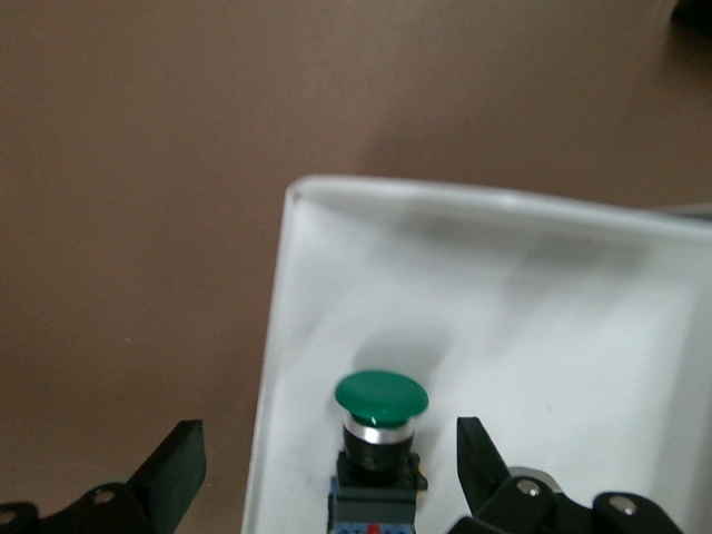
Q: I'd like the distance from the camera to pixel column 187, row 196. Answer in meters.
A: ~0.264 meters
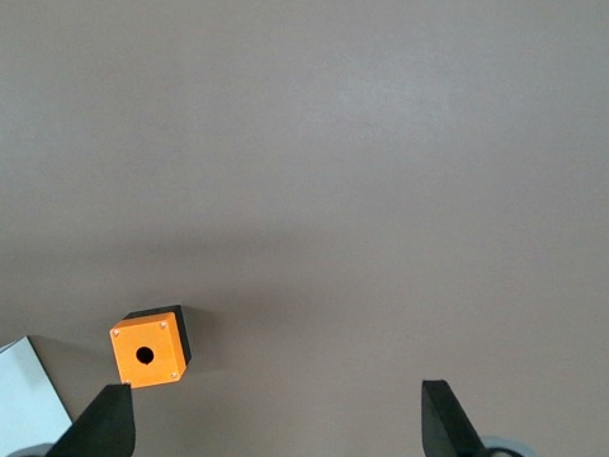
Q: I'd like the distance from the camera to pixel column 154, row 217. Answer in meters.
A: ~0.639 meters
